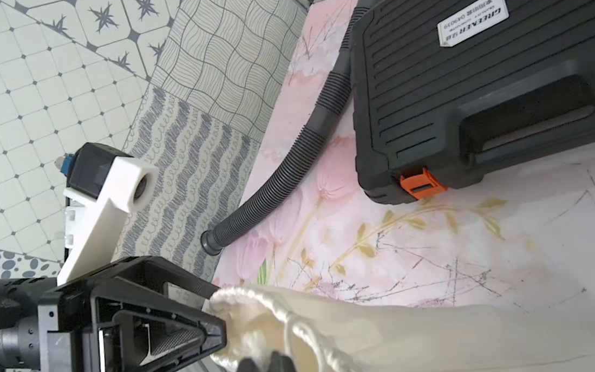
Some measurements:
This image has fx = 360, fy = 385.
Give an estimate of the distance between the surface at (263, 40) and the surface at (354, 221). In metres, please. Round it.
0.48

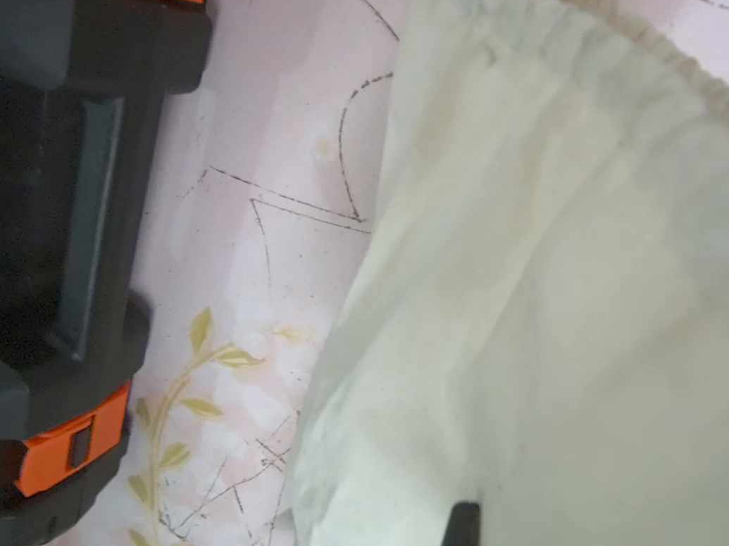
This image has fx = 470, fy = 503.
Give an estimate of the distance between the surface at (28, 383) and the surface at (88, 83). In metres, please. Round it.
0.12

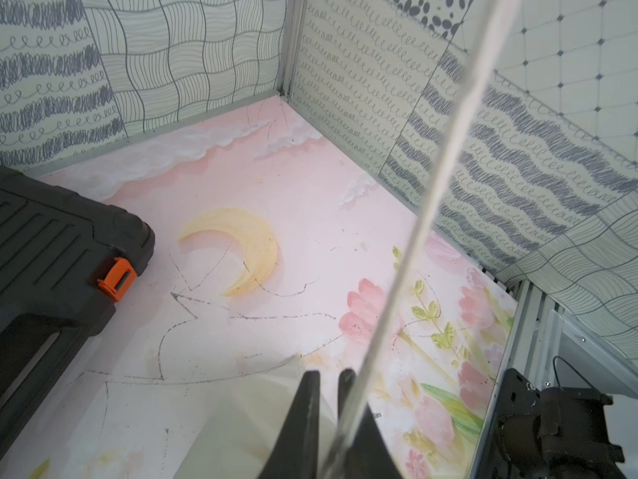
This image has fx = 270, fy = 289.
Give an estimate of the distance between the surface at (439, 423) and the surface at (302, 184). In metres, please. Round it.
0.44

